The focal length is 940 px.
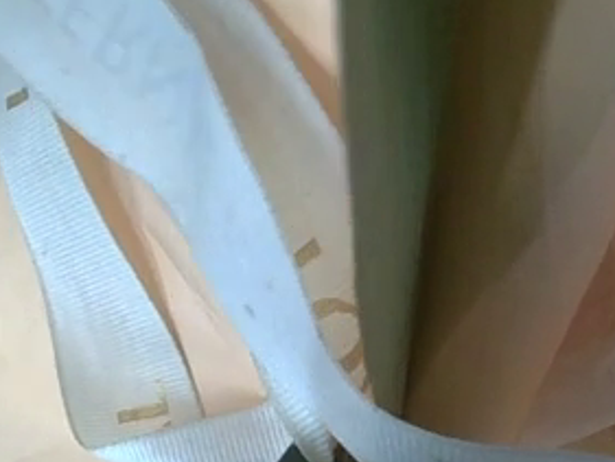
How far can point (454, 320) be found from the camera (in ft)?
0.43

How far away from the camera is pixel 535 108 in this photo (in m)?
0.12

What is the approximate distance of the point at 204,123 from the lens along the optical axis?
0.530 feet

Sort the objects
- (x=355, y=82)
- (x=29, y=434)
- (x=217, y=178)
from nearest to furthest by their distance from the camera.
(x=355, y=82), (x=217, y=178), (x=29, y=434)

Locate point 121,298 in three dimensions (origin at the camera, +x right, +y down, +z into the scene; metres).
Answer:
(-0.034, 0.013, 0.175)

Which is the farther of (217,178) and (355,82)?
(217,178)

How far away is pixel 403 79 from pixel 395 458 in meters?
0.05

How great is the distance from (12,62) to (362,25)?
8.4 centimetres

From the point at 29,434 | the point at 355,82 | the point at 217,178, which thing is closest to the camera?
the point at 355,82

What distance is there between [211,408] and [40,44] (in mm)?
73

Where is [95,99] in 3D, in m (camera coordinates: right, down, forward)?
(-0.037, -0.023, 0.173)

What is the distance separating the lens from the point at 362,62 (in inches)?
4.90

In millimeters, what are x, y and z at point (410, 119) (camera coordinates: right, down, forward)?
(14, -15, 127)

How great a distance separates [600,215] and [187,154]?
0.241 feet

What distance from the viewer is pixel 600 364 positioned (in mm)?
133

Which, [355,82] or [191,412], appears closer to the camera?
[355,82]

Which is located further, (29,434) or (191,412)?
(29,434)

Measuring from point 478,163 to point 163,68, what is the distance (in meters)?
0.07

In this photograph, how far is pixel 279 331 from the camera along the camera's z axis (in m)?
0.14

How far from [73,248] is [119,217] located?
0.041 ft

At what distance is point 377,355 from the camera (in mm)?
127

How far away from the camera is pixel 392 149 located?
0.413 feet

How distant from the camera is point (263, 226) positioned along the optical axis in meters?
0.15
